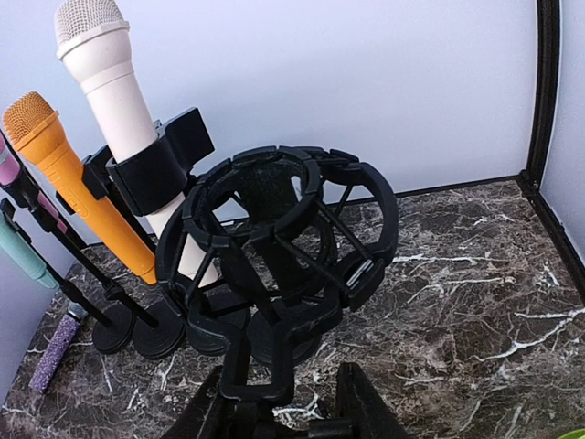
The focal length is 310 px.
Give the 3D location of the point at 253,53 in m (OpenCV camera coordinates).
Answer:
(-0.047, -0.257, 0.436)

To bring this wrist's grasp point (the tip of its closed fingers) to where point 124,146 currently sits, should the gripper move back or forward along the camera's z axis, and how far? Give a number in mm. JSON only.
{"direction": "forward", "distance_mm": 74}

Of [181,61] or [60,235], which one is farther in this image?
[181,61]

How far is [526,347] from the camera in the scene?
288 millimetres

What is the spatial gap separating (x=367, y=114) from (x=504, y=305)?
1.184ft

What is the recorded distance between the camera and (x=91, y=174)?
236 millimetres

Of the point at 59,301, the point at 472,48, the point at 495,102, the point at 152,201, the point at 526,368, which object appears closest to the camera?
the point at 152,201

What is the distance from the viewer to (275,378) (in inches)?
3.24

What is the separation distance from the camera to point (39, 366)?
0.45 m

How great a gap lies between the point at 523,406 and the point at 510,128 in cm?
46.4

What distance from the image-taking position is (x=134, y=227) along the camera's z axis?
0.30 m

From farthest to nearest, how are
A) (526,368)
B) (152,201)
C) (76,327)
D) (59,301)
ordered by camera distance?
(59,301)
(76,327)
(526,368)
(152,201)

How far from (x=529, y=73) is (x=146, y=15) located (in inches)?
25.43

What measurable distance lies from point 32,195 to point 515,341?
0.62 meters

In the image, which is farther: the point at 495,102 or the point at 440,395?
the point at 495,102

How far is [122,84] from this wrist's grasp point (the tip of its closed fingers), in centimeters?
17.2

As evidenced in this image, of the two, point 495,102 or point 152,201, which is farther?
point 495,102

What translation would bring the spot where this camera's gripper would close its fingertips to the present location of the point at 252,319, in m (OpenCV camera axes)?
(-0.045, 0.091, 0.341)

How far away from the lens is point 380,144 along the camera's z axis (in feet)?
1.71

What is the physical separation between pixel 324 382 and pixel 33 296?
2.556ft

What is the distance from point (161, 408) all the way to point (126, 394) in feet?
0.26

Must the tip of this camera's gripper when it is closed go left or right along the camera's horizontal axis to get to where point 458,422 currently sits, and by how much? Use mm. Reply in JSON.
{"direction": "right", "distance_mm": 194}

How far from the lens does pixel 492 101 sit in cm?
43.4

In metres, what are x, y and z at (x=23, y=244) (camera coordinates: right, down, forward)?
(-0.357, 0.033, 0.325)

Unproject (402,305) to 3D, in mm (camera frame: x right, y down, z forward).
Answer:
(162, 116, 398)

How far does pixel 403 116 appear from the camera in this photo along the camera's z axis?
0.48m

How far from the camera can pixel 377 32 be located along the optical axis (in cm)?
39.3
